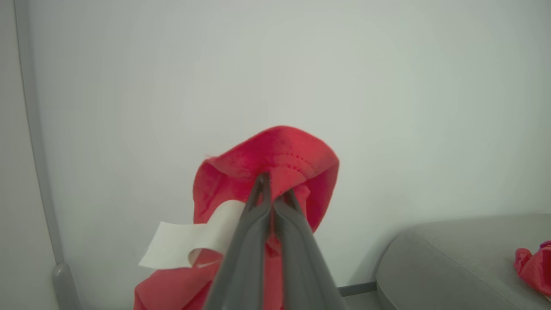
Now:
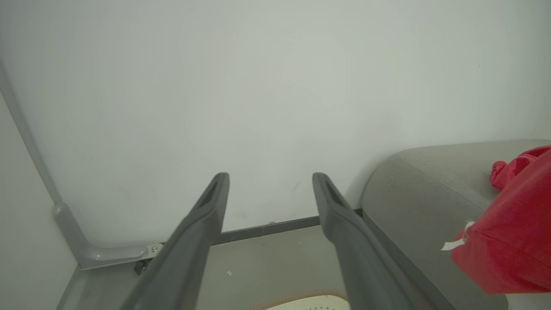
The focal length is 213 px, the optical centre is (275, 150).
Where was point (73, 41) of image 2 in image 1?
[113, 105]
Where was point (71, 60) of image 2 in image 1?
[107, 122]
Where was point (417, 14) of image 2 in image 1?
[431, 98]
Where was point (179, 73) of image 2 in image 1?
[208, 140]
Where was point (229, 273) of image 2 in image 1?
out of view
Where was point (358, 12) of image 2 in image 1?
[379, 95]
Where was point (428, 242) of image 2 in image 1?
out of view
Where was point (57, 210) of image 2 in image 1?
[58, 271]
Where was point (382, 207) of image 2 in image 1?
[400, 287]
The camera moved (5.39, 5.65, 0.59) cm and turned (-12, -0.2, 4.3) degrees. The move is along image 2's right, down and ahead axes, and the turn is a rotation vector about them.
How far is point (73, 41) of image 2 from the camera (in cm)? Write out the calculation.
Same point in image 1: (113, 105)
Lens distortion: too large to triangulate
Depth by eye ≈ 35.7 cm
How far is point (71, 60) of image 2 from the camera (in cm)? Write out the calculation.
Same point in image 1: (107, 122)
Lens distortion: too large to triangulate
Depth by eye ≈ 36.8 cm
